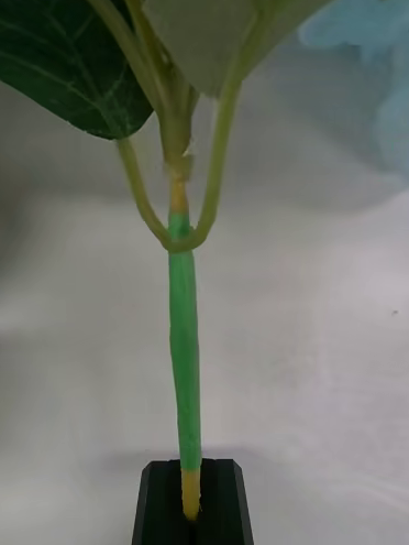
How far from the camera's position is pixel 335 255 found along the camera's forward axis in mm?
110

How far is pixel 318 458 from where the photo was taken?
119 millimetres

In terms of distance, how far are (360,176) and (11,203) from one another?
8.7 cm

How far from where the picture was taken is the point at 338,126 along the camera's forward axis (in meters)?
0.105

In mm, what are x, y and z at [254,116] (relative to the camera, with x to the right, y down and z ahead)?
(12, -38, 104)

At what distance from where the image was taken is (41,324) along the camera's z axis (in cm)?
11.0

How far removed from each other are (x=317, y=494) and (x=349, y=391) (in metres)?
0.031

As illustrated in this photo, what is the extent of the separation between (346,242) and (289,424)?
0.050 metres

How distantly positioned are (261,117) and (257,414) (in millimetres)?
76

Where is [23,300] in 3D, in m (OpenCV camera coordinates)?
(-0.046, 0.007, 0.108)

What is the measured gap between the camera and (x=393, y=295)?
0.370 ft

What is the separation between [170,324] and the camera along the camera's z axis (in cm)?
10.9

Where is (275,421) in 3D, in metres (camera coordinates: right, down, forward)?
(0.019, 0.039, 0.117)

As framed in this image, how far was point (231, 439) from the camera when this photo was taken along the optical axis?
117mm

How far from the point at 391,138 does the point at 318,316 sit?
48mm

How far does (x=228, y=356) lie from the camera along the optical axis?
11.3cm

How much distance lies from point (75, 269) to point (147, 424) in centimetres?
4.5

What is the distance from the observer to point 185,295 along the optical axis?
0.108 metres
